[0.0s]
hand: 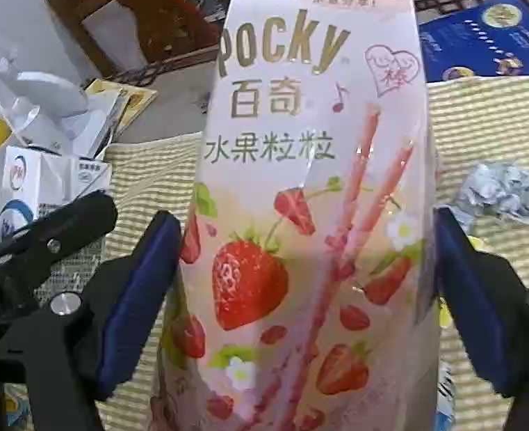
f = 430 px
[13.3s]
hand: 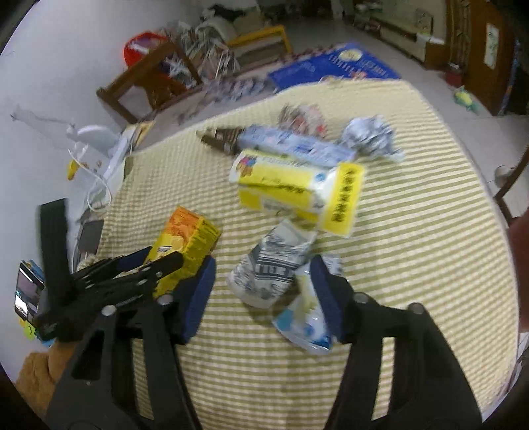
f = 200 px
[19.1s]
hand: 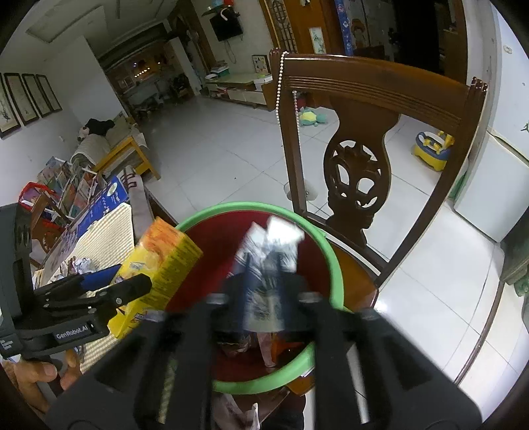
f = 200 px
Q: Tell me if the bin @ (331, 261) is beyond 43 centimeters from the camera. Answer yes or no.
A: No.
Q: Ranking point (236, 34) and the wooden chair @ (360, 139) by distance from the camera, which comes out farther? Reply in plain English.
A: My answer is point (236, 34).
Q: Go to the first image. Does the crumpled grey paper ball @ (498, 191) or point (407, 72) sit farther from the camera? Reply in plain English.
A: The crumpled grey paper ball @ (498, 191) is the farther one.
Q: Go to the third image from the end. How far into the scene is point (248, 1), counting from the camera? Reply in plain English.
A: Roughly 11.2 centimeters from the viewpoint.
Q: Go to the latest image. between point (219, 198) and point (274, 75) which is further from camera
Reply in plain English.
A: That's point (219, 198).
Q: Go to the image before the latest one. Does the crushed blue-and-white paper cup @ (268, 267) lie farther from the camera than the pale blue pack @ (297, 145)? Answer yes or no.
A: No.
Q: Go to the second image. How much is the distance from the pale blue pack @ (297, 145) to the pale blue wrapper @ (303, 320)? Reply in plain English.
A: Roughly 17.4 centimeters in a straight line.
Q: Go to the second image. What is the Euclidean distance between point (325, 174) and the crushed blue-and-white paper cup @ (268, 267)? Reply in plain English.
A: Somewhere around 9.6 centimeters.
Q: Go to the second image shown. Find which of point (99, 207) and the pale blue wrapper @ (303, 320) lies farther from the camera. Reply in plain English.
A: It would be point (99, 207).
